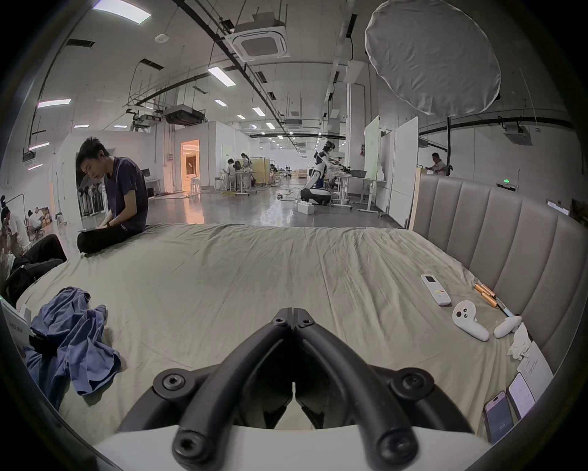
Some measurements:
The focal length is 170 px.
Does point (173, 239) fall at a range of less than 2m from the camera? yes
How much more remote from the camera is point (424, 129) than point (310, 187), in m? 1.96m
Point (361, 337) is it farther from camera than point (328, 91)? no
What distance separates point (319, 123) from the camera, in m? 6.36m
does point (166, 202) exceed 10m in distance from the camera no
